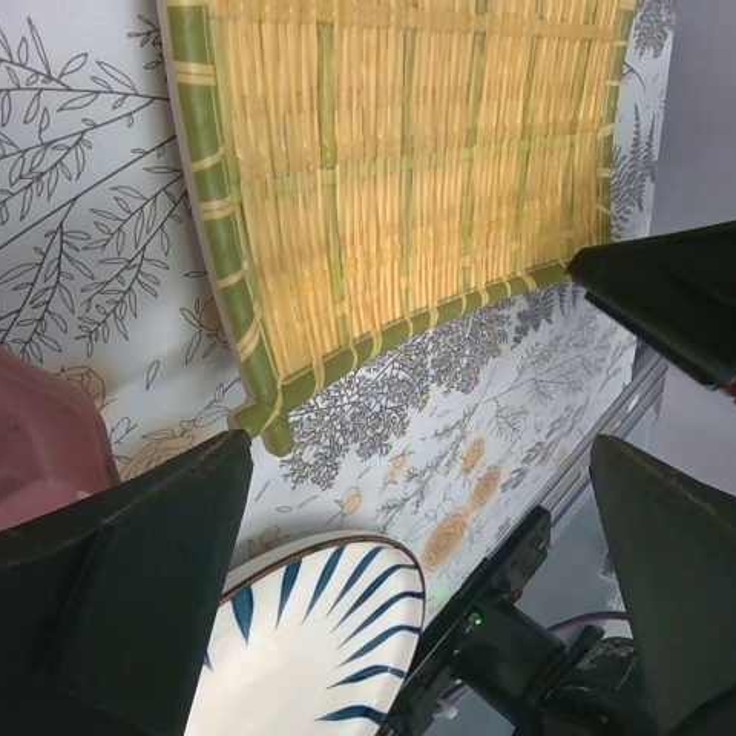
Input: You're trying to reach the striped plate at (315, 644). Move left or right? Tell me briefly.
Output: Left, I think.
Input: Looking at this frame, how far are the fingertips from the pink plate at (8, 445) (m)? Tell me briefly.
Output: Approximately 0.093 m.
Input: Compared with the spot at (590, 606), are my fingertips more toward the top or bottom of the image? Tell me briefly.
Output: The fingertips are nearer the top of the image than the spot at (590, 606).
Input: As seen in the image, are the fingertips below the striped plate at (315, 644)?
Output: No.
